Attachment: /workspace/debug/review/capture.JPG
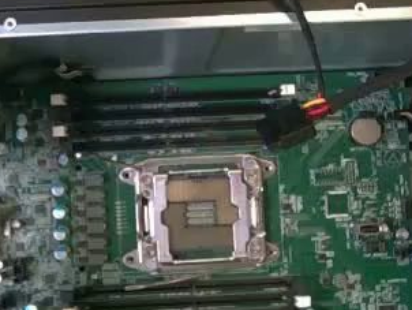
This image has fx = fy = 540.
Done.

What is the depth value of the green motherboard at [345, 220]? 14.6 inches
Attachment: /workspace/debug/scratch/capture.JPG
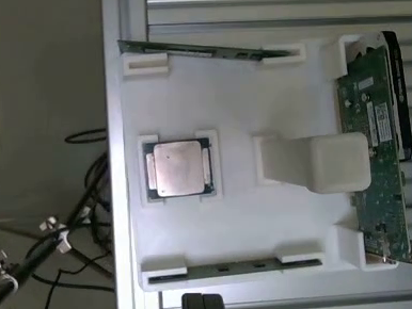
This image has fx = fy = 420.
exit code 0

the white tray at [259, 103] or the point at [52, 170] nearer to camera the white tray at [259, 103]
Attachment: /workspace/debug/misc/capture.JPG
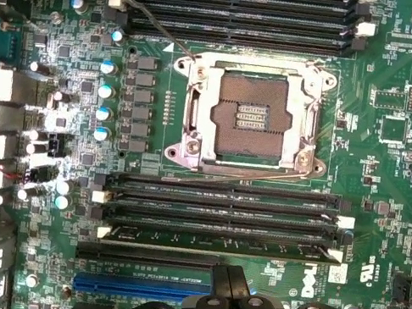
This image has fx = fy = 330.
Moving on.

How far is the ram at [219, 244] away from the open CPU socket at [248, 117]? 3.2 inches
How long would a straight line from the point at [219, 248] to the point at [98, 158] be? 3.8 inches
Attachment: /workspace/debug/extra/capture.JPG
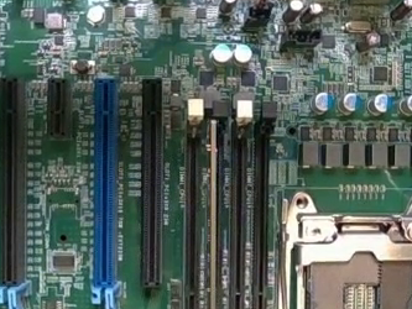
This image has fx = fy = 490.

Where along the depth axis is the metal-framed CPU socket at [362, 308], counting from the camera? 8.9 inches
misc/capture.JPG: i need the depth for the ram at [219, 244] 7.9 inches
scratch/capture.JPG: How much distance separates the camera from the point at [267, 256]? 13.8 inches
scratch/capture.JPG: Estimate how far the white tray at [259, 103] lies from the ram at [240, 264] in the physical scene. 5.2 inches
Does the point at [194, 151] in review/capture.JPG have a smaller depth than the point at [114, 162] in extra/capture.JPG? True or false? false
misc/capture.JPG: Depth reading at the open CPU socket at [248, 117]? 8.5 inches
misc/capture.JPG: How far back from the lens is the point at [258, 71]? 8.3 inches
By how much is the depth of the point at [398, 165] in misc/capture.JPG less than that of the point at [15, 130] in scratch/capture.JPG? 36.8 inches
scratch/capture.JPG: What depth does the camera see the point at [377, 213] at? 12.3 inches
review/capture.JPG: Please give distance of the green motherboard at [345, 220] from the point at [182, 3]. 8.4 inches
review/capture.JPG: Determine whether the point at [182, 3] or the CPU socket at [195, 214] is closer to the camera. the point at [182, 3]
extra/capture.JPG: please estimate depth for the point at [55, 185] 8.5 inches
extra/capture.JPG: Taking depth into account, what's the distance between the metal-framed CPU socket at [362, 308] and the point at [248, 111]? 4.2 inches
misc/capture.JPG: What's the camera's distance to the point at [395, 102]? 8.5 inches
